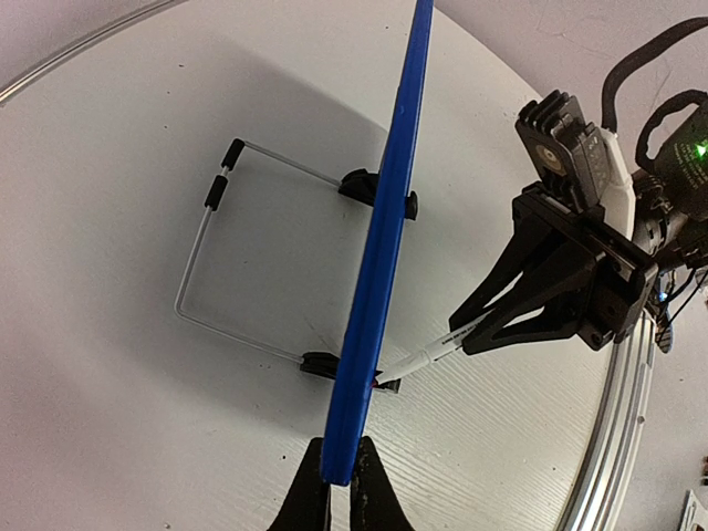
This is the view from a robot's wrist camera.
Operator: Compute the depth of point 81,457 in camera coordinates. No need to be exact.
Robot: 185 mm
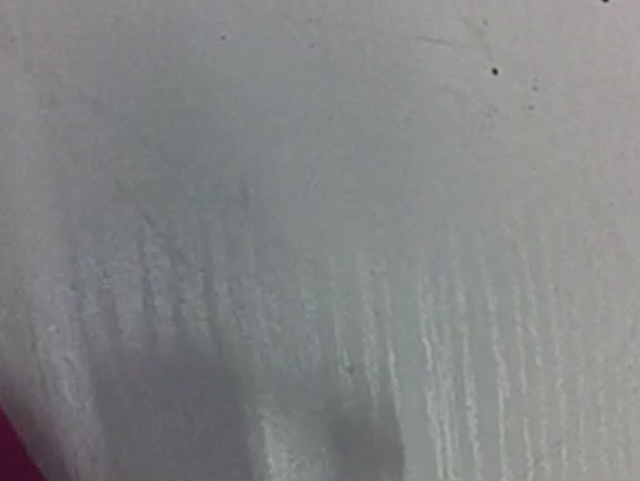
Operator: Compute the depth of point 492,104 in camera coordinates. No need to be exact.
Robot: 125 mm
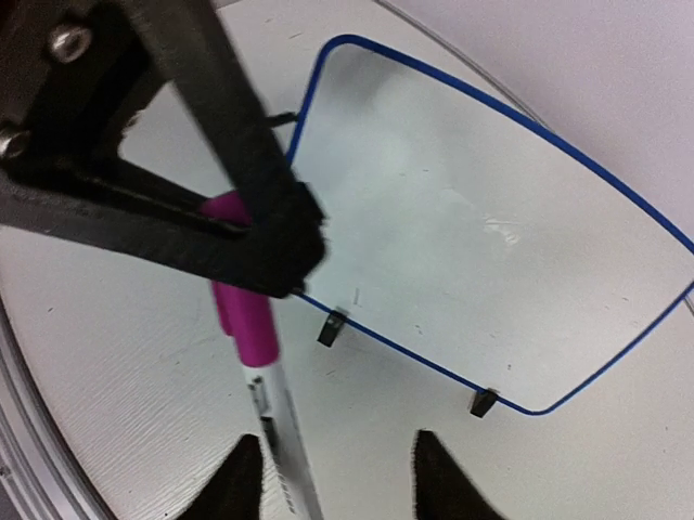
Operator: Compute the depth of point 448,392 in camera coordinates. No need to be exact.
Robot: 326 mm
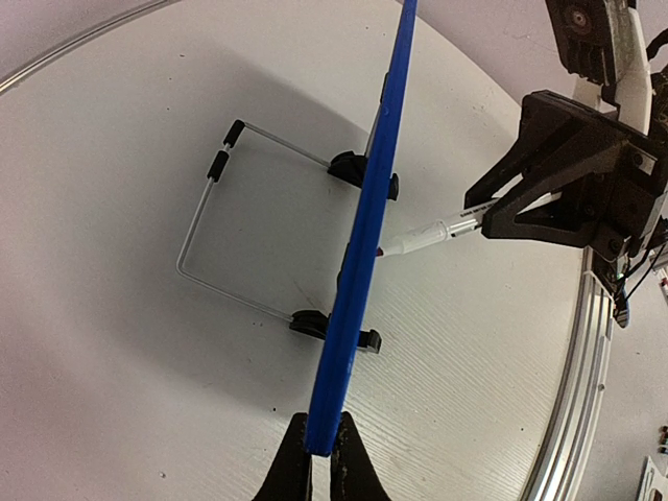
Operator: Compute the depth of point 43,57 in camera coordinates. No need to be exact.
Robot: 275 mm
